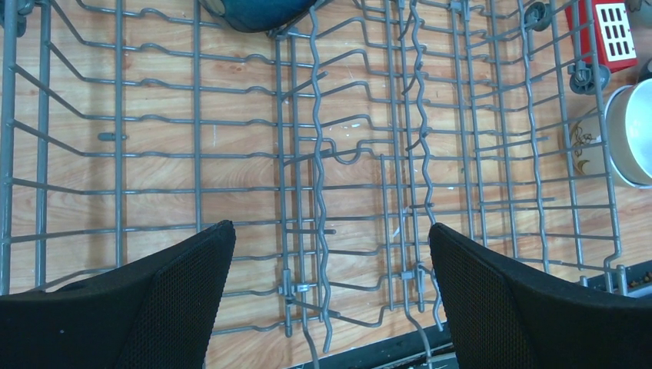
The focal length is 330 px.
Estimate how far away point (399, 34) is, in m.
0.350
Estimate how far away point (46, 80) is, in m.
0.197
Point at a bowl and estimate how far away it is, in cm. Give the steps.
Location: (630, 108)
Endpoints: (628, 87), (628, 179)
Apparent span = 179 - 87 = 92 px
Real span ~ 9.7 cm
Distance = focal length * real span / apparent span = 330 * 9.7 / 92 = 34.8 cm
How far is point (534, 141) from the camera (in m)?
0.374
